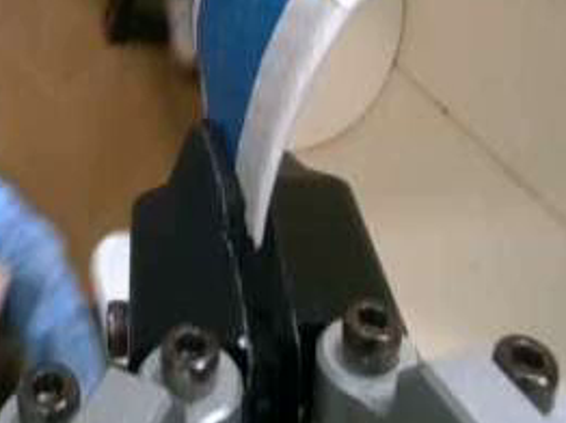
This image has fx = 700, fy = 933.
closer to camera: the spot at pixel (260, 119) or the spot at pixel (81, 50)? The spot at pixel (260, 119)
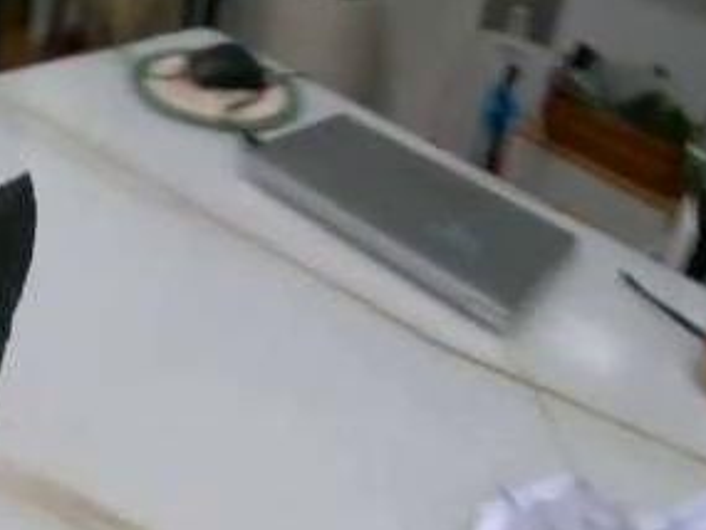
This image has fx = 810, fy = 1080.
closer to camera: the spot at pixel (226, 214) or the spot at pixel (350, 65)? The spot at pixel (226, 214)
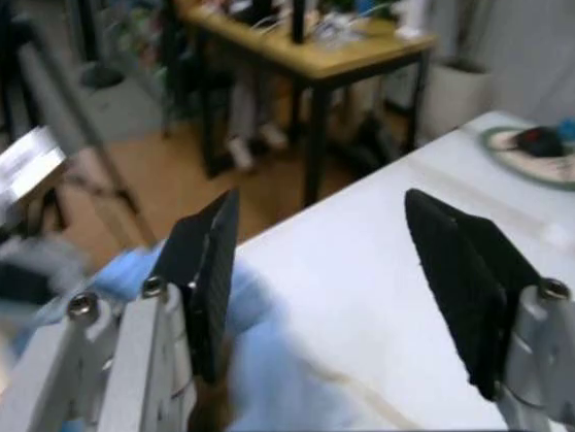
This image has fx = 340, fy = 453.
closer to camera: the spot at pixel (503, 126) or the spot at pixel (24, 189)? The spot at pixel (24, 189)
